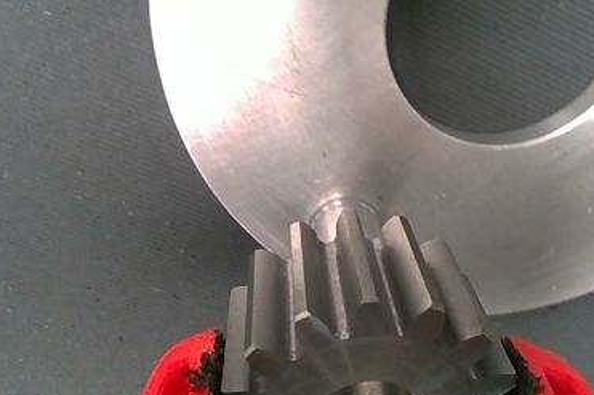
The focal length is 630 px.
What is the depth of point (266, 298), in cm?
8.7
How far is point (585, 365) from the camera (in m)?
0.163
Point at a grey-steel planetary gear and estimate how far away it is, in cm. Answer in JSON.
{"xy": [367, 365], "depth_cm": 8.2}
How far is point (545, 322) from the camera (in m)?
0.154
